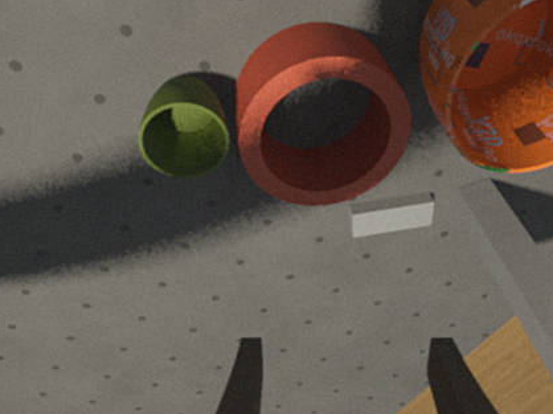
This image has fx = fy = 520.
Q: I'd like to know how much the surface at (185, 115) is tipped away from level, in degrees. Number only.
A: 0
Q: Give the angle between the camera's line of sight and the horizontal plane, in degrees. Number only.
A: 49
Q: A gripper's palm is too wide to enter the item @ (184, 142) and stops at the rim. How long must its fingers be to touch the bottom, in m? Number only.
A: 0.040
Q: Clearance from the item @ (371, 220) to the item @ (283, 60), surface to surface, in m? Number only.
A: 0.047
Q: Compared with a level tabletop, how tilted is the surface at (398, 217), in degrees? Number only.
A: 0
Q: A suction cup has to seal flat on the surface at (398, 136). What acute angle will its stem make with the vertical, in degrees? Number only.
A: 0
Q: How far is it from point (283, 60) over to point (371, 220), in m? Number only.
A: 0.160
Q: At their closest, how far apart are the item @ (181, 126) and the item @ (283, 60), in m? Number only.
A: 0.005
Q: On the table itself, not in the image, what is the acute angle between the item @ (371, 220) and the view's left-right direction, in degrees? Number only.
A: 6
